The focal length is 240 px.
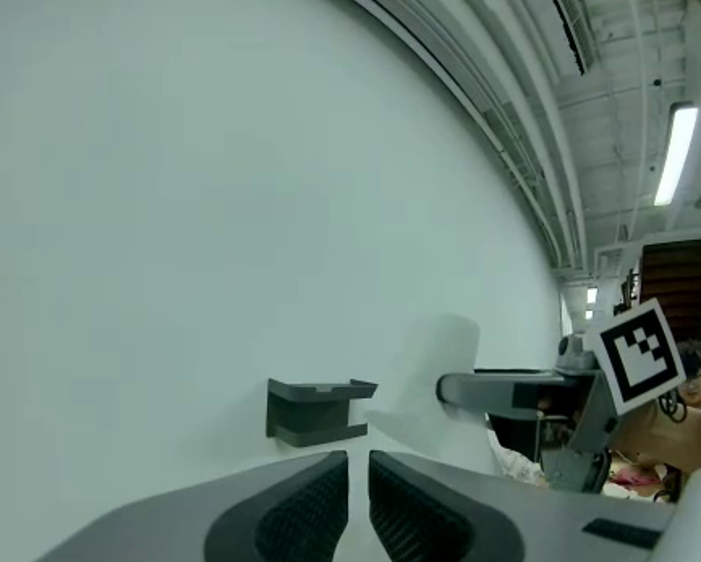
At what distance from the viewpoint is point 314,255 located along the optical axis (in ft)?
1.533

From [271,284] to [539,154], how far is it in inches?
77.71

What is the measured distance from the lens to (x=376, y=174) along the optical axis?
642 mm

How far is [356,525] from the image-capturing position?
0.379 meters

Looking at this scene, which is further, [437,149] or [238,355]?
[437,149]

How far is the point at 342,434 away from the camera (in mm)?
331

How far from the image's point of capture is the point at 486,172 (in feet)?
4.475

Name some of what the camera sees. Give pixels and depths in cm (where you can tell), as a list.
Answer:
- holder [319,408]: 39.1 cm
- roll [434,373]

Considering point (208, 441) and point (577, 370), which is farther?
point (208, 441)

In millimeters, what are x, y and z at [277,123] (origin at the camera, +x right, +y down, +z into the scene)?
(-147, -327, 470)

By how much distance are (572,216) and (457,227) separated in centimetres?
213.7

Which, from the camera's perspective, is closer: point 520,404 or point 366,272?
point 520,404

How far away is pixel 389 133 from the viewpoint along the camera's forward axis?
2.391 feet

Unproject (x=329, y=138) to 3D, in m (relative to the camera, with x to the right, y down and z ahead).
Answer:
(-0.049, -0.337, 0.556)

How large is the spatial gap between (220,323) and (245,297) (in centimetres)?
5.5

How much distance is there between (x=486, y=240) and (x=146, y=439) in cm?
136.4

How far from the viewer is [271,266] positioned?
16.01 inches

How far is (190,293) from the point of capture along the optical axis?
316mm
